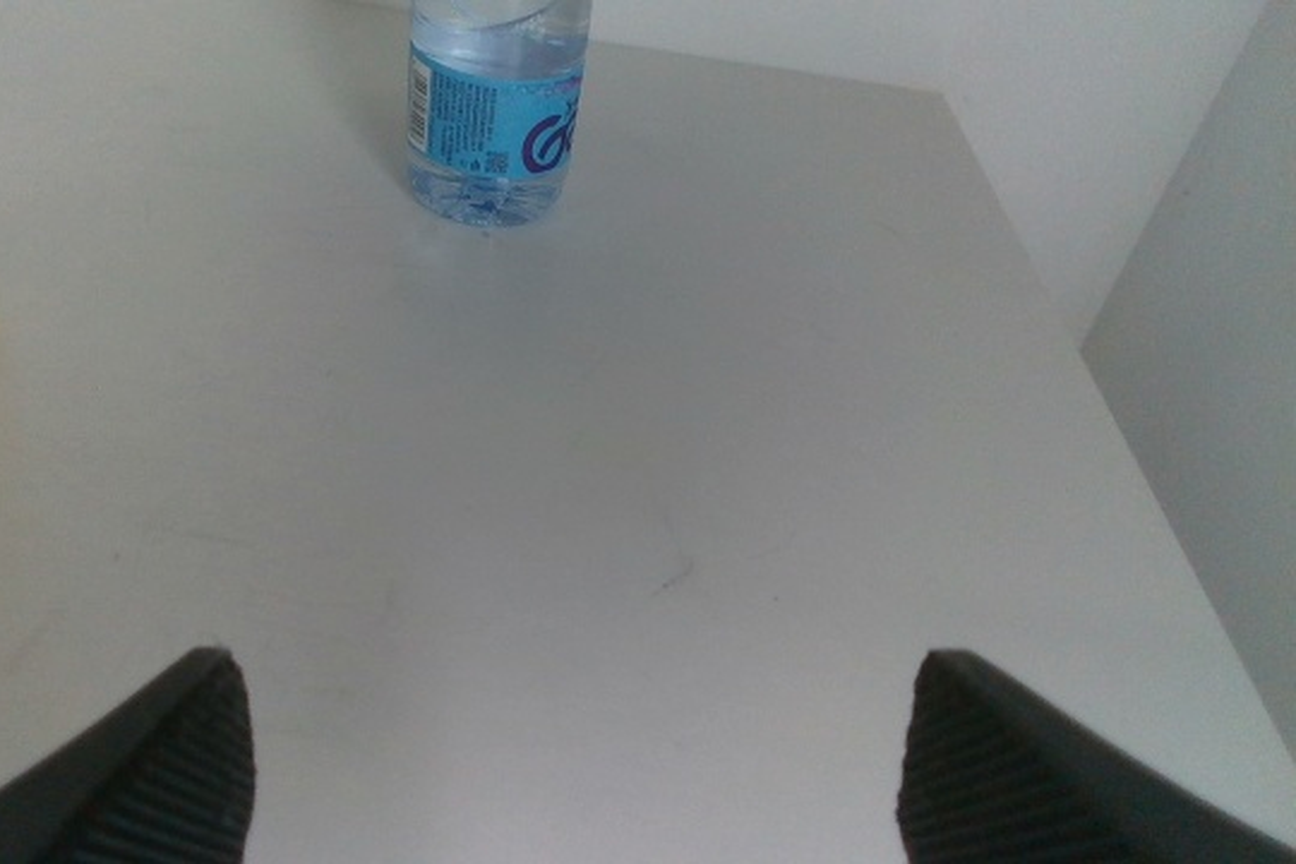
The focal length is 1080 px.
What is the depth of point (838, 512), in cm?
32.9
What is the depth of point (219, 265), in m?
0.391
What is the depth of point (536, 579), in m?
0.292
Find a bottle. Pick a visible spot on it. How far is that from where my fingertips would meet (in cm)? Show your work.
Where the fingertips would meet: pixel (579, 730), depth ~ 11.9 cm
Bottle: pixel (498, 49), depth ~ 37.6 cm
Ahead = object depth - fingertip depth = 37.6 - 11.9 = 25.7 cm
Right of the fingertips ~ -1.2 cm
Down from the fingertips ~ -16.7 cm
Total distance = sqrt(ahead**2 + right**2 + down**2) = sqrt(25.7**2 + (-1.2)**2 + (-16.7)**2) = 30.7 cm
